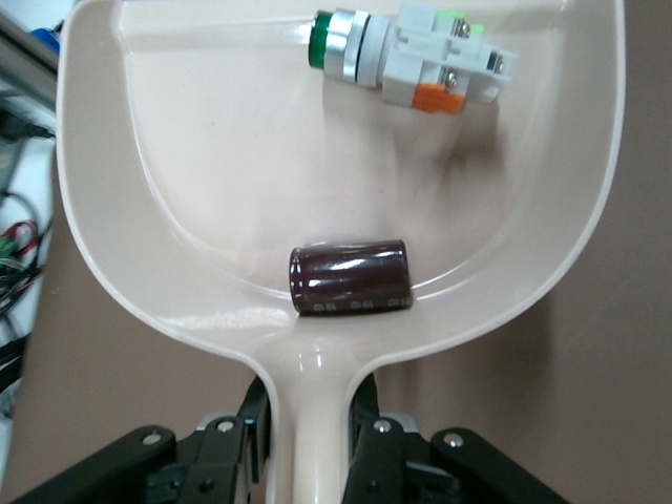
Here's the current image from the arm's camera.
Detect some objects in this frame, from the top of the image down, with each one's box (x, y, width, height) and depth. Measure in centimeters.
green push button switch: [309, 10, 24, 59], 17.6 cm
brown cylindrical capacitor: [290, 239, 122, 76], 18.0 cm

